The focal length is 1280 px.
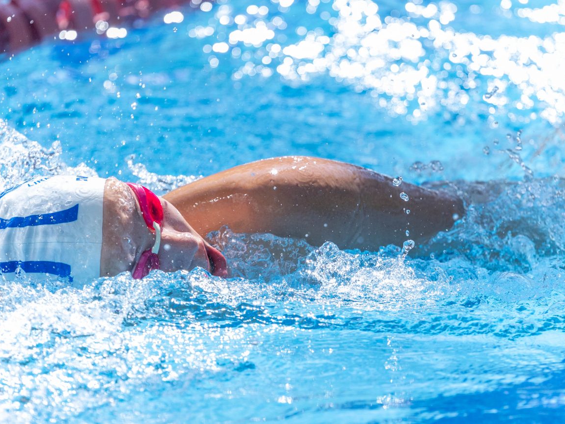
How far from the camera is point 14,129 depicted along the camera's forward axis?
542cm

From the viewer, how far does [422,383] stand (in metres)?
2.74

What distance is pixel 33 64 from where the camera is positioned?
7.64 meters

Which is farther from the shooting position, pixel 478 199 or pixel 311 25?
pixel 311 25

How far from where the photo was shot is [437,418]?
256cm

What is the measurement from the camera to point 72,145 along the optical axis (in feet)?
19.1

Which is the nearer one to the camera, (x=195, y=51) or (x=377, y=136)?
(x=377, y=136)

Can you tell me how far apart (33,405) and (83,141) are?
3424 mm

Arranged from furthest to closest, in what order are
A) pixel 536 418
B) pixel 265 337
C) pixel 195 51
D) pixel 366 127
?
1. pixel 195 51
2. pixel 366 127
3. pixel 265 337
4. pixel 536 418

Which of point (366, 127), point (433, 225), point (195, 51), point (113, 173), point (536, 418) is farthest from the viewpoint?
point (195, 51)

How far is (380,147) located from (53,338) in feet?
11.3

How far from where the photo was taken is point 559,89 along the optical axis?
22.7 feet

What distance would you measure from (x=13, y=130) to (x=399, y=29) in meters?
3.56

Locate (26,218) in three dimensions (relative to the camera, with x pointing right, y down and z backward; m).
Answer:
(-0.58, 0.01, -2.92)

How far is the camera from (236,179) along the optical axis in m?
3.78

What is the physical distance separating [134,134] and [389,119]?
1.37m

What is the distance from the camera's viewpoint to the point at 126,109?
6.54 m

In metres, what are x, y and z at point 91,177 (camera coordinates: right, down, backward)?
(-0.46, -0.08, -3.11)

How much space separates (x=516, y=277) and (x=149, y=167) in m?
2.36

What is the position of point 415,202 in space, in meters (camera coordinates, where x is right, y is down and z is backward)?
(0.42, -0.03, -4.04)

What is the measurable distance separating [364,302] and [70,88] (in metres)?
3.88

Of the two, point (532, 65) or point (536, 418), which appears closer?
point (536, 418)

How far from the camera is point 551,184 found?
4.51m
